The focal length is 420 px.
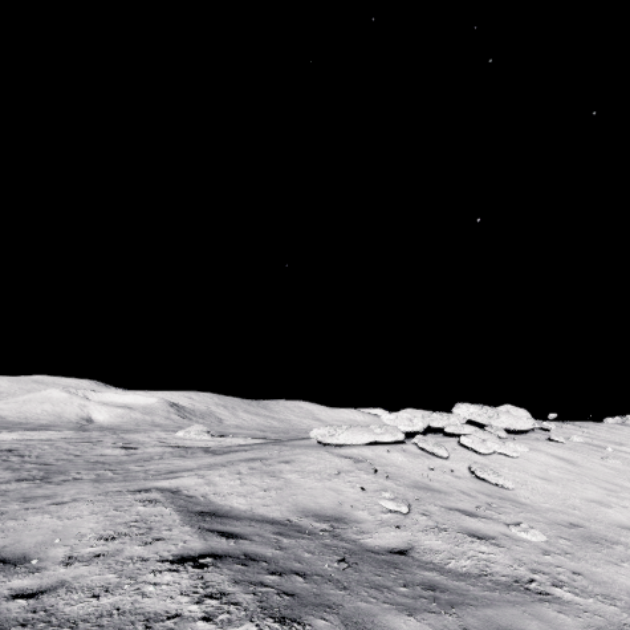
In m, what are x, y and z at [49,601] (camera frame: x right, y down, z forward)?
(-2.22, 2.45, 3.61)

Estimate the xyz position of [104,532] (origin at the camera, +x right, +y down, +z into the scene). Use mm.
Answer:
(-2654, 2813, 5434)

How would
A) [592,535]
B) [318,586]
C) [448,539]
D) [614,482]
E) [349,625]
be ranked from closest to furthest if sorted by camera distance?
[349,625]
[318,586]
[448,539]
[592,535]
[614,482]

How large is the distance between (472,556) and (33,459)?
16.1m

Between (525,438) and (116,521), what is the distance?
45.1ft

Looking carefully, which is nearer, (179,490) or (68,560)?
(68,560)

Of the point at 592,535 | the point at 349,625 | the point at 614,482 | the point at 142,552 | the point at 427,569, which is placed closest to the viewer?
the point at 349,625

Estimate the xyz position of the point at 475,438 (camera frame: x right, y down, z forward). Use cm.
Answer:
(453, 356, 1143)

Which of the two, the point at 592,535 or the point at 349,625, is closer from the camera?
the point at 349,625

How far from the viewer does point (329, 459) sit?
369 inches

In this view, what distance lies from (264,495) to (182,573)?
3.82m

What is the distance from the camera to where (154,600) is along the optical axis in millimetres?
3410

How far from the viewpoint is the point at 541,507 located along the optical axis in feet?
26.8

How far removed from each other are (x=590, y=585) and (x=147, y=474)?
925 cm

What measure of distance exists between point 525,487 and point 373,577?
6547 millimetres

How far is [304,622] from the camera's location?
2974mm

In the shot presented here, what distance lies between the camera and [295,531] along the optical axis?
6.00 metres

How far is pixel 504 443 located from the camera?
1153 cm

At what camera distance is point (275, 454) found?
10736mm

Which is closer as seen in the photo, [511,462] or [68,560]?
[68,560]

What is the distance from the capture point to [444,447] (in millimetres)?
10564

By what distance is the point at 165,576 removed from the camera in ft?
12.7

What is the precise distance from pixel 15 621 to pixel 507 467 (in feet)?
33.4
